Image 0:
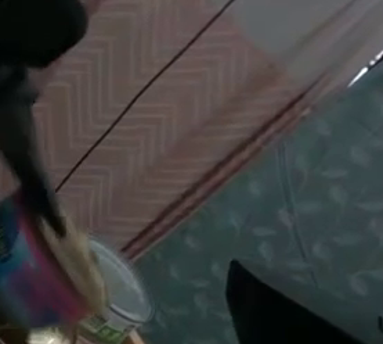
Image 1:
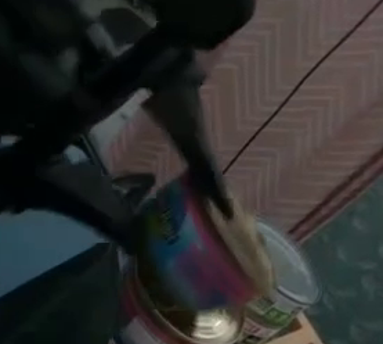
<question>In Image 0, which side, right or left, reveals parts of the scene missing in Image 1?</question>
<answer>Right</answer>
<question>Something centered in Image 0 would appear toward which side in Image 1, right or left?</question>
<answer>Right</answer>
